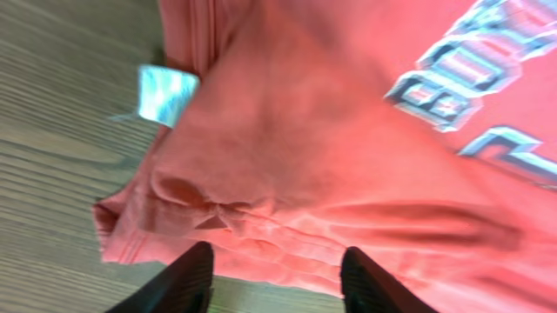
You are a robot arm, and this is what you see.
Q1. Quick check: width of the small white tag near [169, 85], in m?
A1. Around 0.024 m across.

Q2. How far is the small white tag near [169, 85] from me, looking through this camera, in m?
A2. The small white tag near [169, 85] sits about 0.141 m away.

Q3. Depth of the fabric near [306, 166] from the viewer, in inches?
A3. I'd say 6.5 in.

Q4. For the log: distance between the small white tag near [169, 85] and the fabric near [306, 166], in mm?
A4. I'd say 85 mm.

